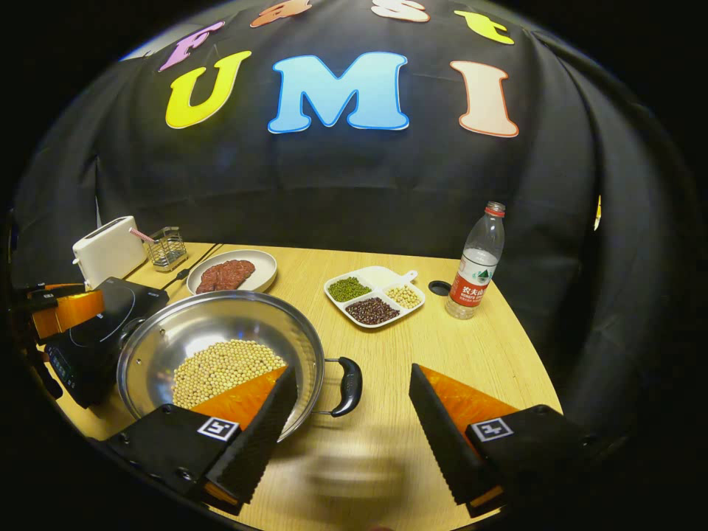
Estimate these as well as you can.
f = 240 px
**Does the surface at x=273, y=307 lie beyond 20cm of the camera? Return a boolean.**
True

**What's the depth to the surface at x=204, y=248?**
The surface at x=204, y=248 sits about 61.4cm away.

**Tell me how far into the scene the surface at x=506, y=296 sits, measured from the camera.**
Maybe 61.9cm.

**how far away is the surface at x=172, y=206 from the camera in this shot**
Its depth is about 61.3cm.

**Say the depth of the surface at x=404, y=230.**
61.2cm from the camera.

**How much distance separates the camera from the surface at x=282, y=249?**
The camera is 63.0cm from the surface at x=282, y=249.

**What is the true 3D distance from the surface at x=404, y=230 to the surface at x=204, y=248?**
approx 58.8cm

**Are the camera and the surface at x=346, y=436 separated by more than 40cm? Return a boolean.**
False

